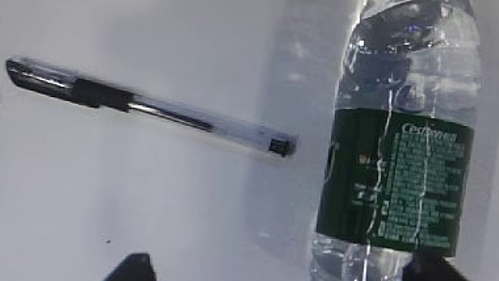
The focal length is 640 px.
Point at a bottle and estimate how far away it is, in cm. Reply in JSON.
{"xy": [402, 133], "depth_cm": 25.4}
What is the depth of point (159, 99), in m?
0.328
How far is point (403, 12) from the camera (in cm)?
26.7
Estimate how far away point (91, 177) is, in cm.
32.9
